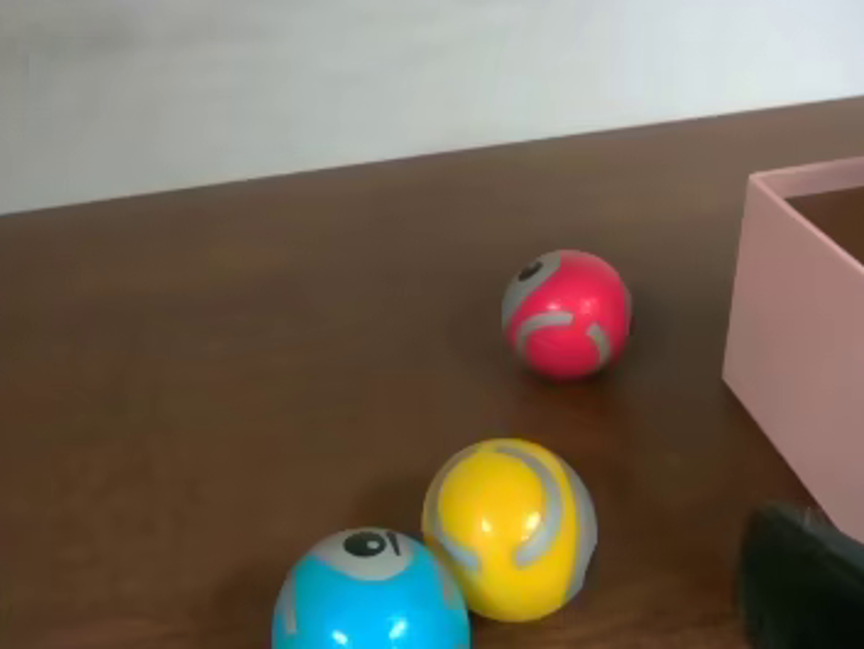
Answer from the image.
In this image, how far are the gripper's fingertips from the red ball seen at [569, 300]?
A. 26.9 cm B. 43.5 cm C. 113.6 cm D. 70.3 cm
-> A
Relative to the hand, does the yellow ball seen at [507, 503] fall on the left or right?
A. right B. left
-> A
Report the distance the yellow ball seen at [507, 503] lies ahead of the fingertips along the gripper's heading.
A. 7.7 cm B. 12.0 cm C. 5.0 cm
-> B
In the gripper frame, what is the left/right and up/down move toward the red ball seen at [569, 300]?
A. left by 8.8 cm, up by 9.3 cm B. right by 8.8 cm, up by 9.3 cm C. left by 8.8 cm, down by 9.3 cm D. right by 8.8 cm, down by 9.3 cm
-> D
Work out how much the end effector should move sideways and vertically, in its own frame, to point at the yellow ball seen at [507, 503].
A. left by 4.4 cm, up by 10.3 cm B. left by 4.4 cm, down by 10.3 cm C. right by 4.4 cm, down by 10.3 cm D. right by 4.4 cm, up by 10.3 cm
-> C
